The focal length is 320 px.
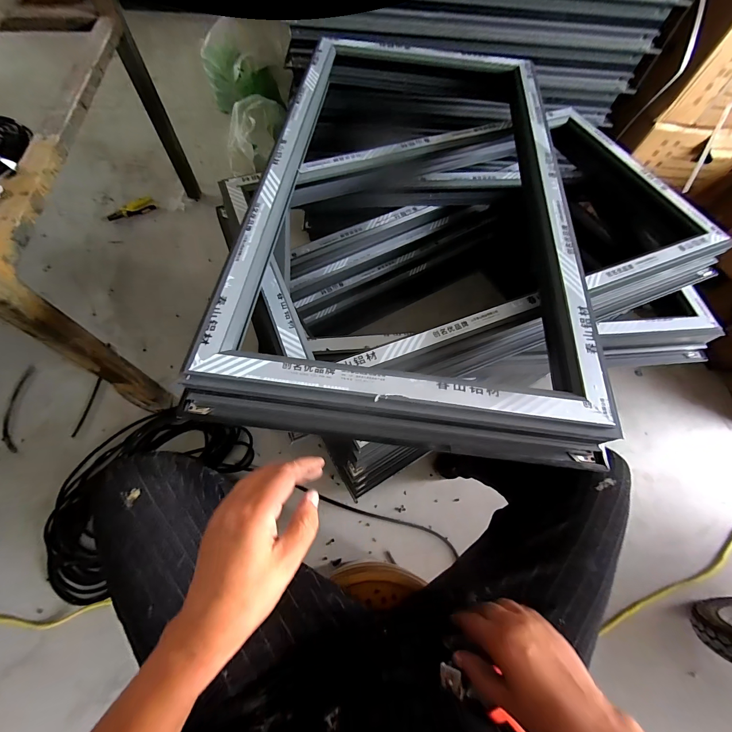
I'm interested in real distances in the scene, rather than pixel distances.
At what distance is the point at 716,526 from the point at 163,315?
181.4cm

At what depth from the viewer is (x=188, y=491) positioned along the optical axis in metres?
0.437

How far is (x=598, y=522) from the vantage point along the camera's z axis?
418 mm

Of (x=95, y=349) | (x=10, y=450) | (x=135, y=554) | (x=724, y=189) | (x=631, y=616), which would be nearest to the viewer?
(x=135, y=554)

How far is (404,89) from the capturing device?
0.855 metres

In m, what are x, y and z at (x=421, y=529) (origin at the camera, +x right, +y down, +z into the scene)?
(0.146, 0.429, 0.851)

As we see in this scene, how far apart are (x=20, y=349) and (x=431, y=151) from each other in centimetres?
132.4

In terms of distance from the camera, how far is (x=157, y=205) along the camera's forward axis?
1.324 m

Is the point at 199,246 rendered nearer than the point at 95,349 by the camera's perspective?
No

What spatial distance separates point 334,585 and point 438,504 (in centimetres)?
51.2

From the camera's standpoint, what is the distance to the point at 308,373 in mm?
366

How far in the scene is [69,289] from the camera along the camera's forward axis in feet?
3.649

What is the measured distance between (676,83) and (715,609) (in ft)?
4.255

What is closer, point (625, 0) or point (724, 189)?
point (625, 0)

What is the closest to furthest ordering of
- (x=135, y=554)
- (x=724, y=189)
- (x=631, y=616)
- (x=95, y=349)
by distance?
(x=135, y=554)
(x=95, y=349)
(x=631, y=616)
(x=724, y=189)

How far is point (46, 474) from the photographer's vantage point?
857mm

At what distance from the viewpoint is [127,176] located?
1.413m

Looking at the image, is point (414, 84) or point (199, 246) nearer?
point (414, 84)

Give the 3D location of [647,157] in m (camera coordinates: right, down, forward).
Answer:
(0.847, -0.626, 0.974)

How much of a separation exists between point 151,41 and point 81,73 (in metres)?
1.472

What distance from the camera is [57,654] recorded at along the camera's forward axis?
72.5 centimetres

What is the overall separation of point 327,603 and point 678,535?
40.70 inches

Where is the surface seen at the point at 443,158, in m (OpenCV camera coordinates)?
(0.184, -0.491, 0.766)
